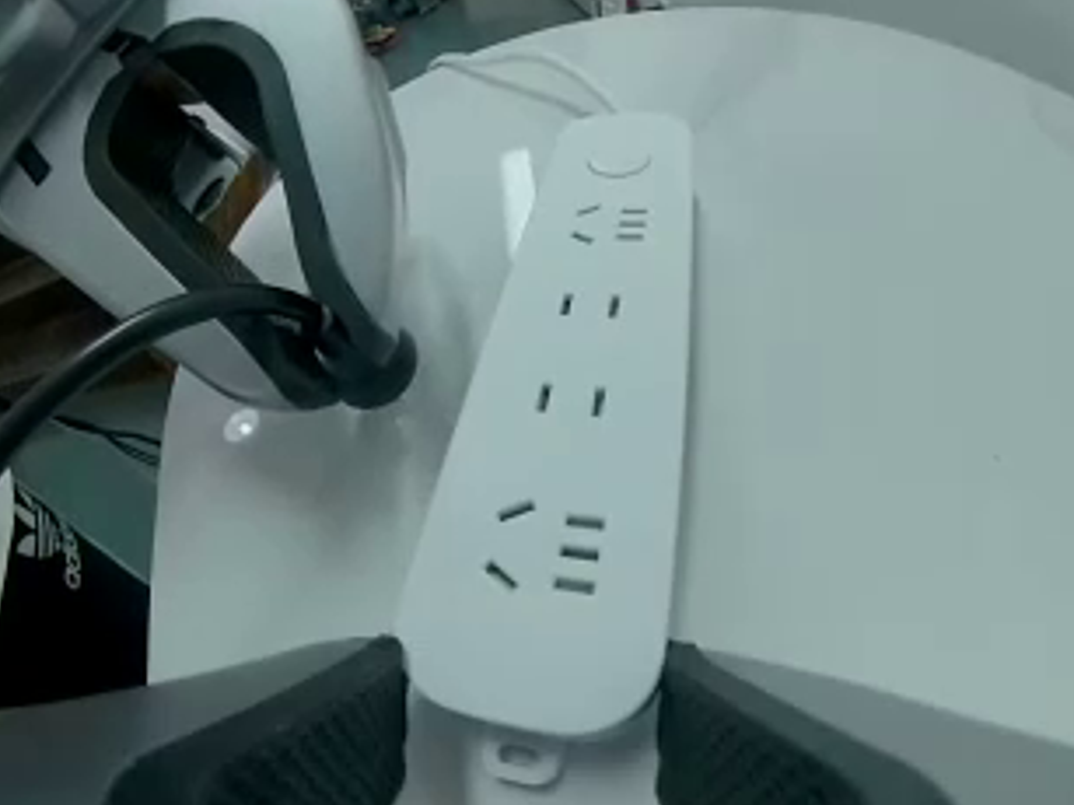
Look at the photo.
The camera sees the power strip at (568, 400) at a depth of 0.11 m.
The power strip at (568, 400) has a width of 0.05 m.
